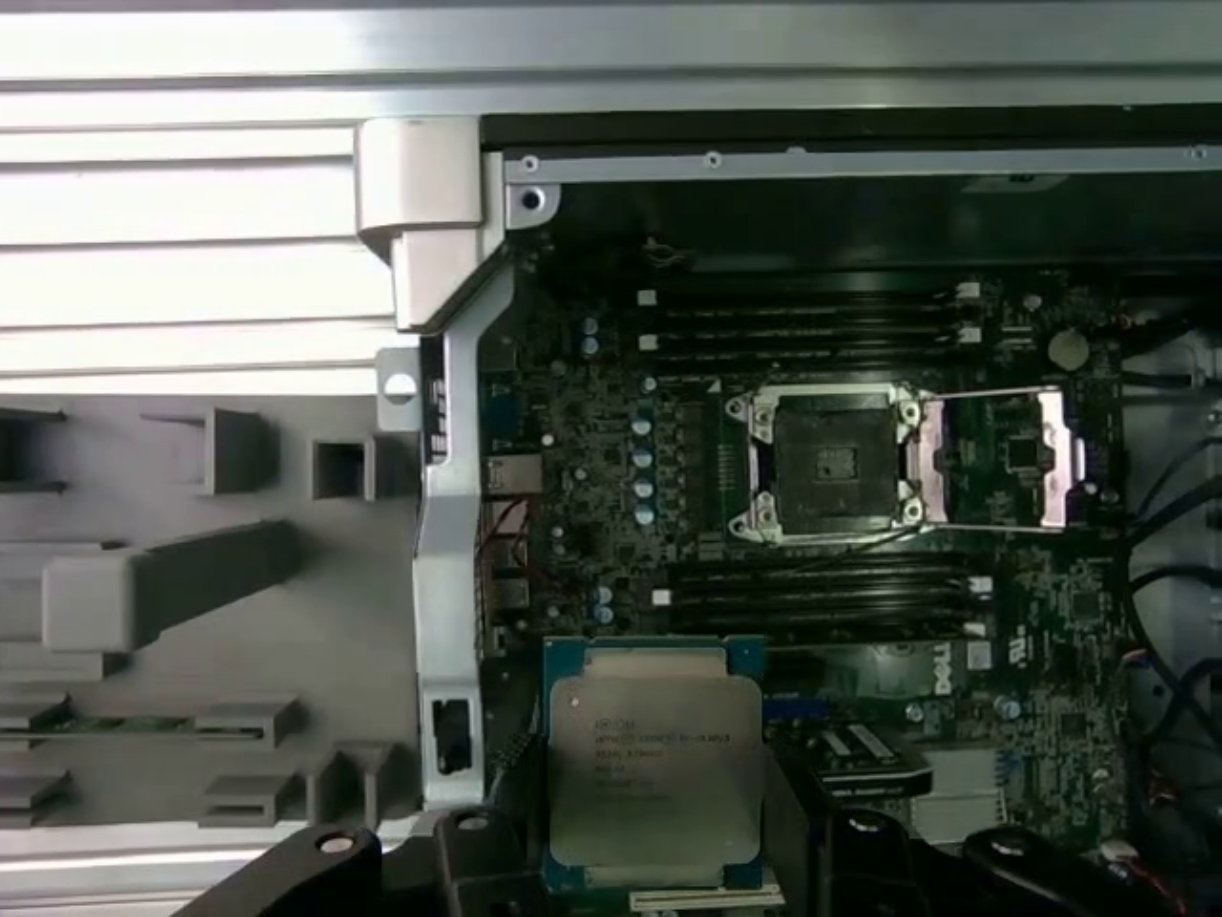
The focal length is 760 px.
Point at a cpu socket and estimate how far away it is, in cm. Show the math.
Location: (825, 444)
Edge pixels: (749, 466), (907, 461)
Size in the image = √((907 − 749)² + (466 − 461)²) = 158 px
True size ≈ 7.5 cm
Distance = focal length × true size ÷ size in the image = 760 × 7.5 ÷ 158 = 36.1 cm
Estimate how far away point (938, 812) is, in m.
0.357
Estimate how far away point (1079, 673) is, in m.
0.363
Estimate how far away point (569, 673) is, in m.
0.152
